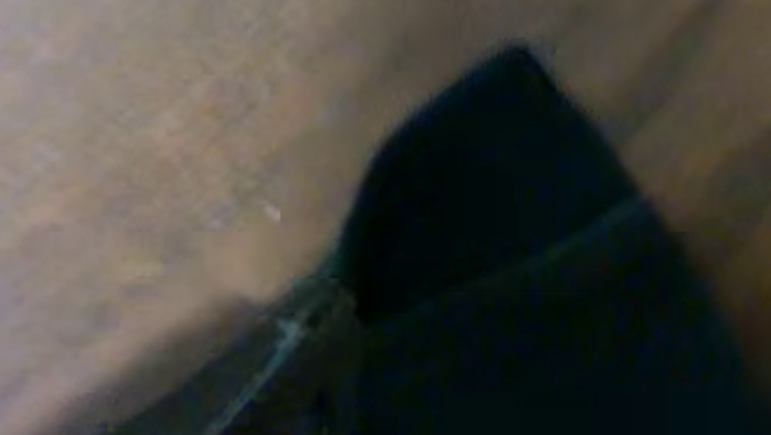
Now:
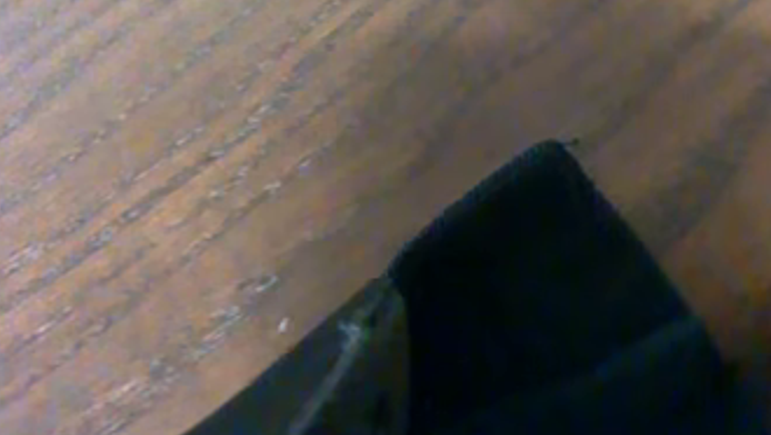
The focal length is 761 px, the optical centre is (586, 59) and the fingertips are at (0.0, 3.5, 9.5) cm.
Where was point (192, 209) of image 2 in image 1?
[193, 114]
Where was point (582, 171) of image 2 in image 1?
[546, 74]
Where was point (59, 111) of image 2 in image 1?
[72, 24]
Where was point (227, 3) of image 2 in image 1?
out of view
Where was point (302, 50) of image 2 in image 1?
out of view
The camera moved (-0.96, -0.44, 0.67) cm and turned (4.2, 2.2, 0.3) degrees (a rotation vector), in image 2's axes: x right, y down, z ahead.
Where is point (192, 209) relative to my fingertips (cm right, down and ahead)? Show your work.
In image 1: (193, 114)
Lens distortion: small
Corrected for the turn = (193, 114) rotated by (-4.2, -2.2, -0.3) degrees = (152, 174)
Shift in x = 152 - 192 = -40 px
Pixels from centre = 152 - 586 = -434 px
Depth = (focal length * move right - pixels from centre * move ahead) / shift = (761 * (-0.96) - (-434) * 0.67) / (-40) = (-730.56 - (-290.78)) / (-40) = -439.78 / (-40) = 11.0 cm
Right of the camera = (x - centre x) * depth / focal length = (192 - 586) * 11.0 / 761 = -5.7 cm
Down from the camera = (y - centre y) * depth / focal length = (209 - 59) * 11.0 / 761 = 2.2 cm
Offset = (right, down, depth) - fingertips = (-5.7, 2.2, 11.0) - (0.0, 3.5, 9.5) = (-5.7, -1.3, 1.5) cm
If I closed now, would that point be between the fingertips? no
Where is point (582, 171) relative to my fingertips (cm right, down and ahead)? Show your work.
In image 1: (546, 74)
Lens distortion: small
Corrected for the turn = (546, 74) rotated by (-4.2, -2.2, -0.3) degrees = (517, 130)
Shift in x = 517 - 582 = -65 px
Pixels from centre = 517 - 586 = -69 px
Depth = (focal length * move right - pixels from centre * move ahead) / shift = (761 * (-0.96) - (-69) * 0.67) / (-65) = (-730.56 - (-46.23)) / (-65) = -684.33 / (-65) = 10.5 cm
Right of the camera = (x - centre x) * depth / focal length = (582 - 586) * 10.5 / 761 = -0.1 cm
Down from the camera = (y - centre y) * depth / focal length = (171 - 59) * 10.5 / 761 = 1.5 cm
Offset = (right, down, depth) - fingertips = (-0.1, 1.5, 10.5) - (0.0, 3.5, 9.5) = (-0.1, -2.0, 1.0) cm
If I closed now, would that point be between the fingertips? no
